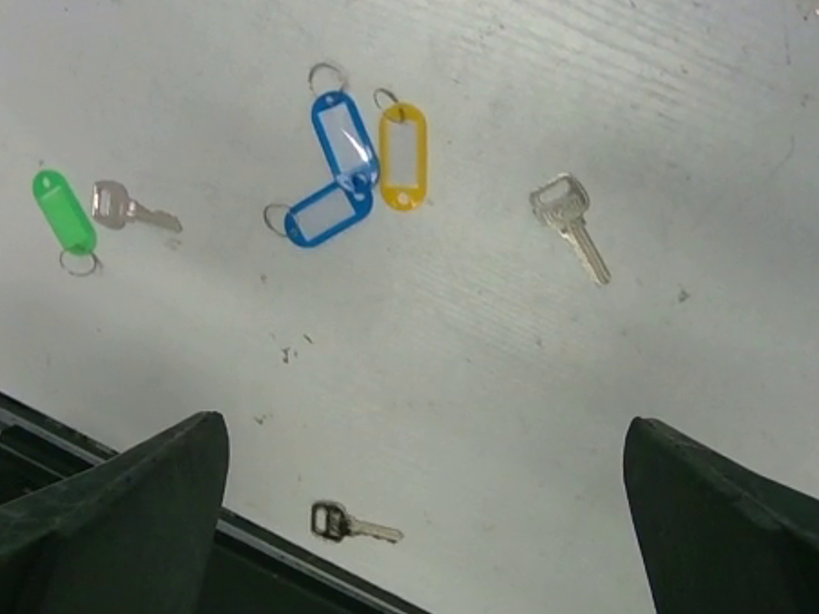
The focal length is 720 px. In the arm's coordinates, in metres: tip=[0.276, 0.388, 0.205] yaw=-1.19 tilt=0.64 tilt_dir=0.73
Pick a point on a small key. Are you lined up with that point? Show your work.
Small key: pixel (564, 212)
Where the gripper would land if lowered straight down: (534, 269)
Error right in the image ≈ 0.012 m
Error up in the image ≈ 0.027 m
Image right, in the arm's axes = (cos(yaw), sin(yaw)) = (cos(-1.19), sin(-1.19)) = (0.372, -0.928)
Image up, in the arm's axes = (-sin(yaw), cos(yaw)) = (0.928, 0.372)
Move = error right × image right + error up × image up = 0.012 × (0.372, -0.928) + 0.027 × (0.928, 0.372) = (0.030, -0.001) m
Goal = tip + move = (0.276, 0.388) + (0.030, -0.001) = (0.306, 0.387) m
Distance to move = √(0.030² + (-0.001)²) = 0.030 m
Lined up (within 0.02 m)? 0.030 ≥ 0.02, so no
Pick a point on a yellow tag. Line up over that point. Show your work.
Yellow tag: pixel (403, 124)
Where the gripper would land if lowered straight down: (534, 269)
Error right in the image ≈ -0.062 m
Error up in the image ≈ 0.065 m
Image right, in the arm's axes = (cos(yaw), sin(yaw)) = (cos(-1.19), sin(-1.19)) = (0.372, -0.928)
Image up, in the arm's axes = (-sin(yaw), cos(yaw)) = (0.928, 0.372)
Move = error right × image right + error up × image up = -0.062 × (0.372, -0.928) + 0.065 × (0.928, 0.372) = (0.037, 0.082) m
Goal = tip + move = (0.276, 0.388) + (0.037, 0.082) = (0.313, 0.470) m
Distance to move = √(0.037² + 0.082²) = 0.090 m
Already lined up (within 0.02 m)? 0.090 ≥ 0.02, so no
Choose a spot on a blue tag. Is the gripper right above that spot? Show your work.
Blue tag: pixel (323, 214)
Where the gripper would land if lowered straight down: (534, 269)
Error right in the image ≈ -0.104 m
Error up in the image ≈ 0.023 m
Image right, in the arm's axes = (cos(yaw), sin(yaw)) = (cos(-1.19), sin(-1.19)) = (0.372, -0.928)
Image up, in the arm's axes = (-sin(yaw), cos(yaw)) = (0.928, 0.372)
Move = error right × image right + error up × image up = -0.104 × (0.372, -0.928) + 0.023 × (0.928, 0.372) = (-0.017, 0.105) m
Goal = tip + move = (0.276, 0.388) + (-0.017, 0.105) = (0.259, 0.493) m
Distance to move = √((-0.017)² + 0.105²) = 0.106 m
Lined up (within 0.02 m)? 0.106 ≥ 0.02, so no
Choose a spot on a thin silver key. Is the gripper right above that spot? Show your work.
Thin silver key: pixel (330, 522)
Where the gripper would land if lowered straight down: (534, 269)
Error right in the image ≈ -0.108 m
Error up in the image ≈ -0.149 m
Image right, in the arm's axes = (cos(yaw), sin(yaw)) = (cos(-1.19), sin(-1.19)) = (0.372, -0.928)
Image up, in the arm's axes = (-sin(yaw), cos(yaw)) = (0.928, 0.372)
Move = error right × image right + error up × image up = -0.108 × (0.372, -0.928) + (-0.149) × (0.928, 0.372) = (-0.178, 0.045) m
Goal = tip + move = (0.276, 0.388) + (-0.178, 0.045) = (0.098, 0.433) m
Distance to move = √((-0.178)² + 0.045²) = 0.184 m
Lined up (within 0.02 m)? 0.184 ≥ 0.02, so no
